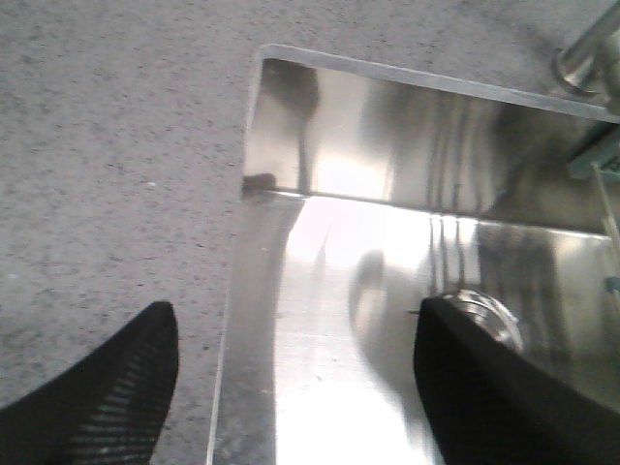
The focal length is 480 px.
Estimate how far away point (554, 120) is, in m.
0.45
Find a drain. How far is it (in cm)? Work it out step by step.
Location: (489, 321)
Opposite edges: (460, 290), (522, 340)
Size in the image = √((522 - 460)² + (340 - 290)²) = 80 px
Real size ≈ 8.9 cm
Depth = focal length × real size / size in the image = 480 × 8.9 / 80 = 53.4 cm
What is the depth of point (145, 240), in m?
0.28
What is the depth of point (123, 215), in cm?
28.0
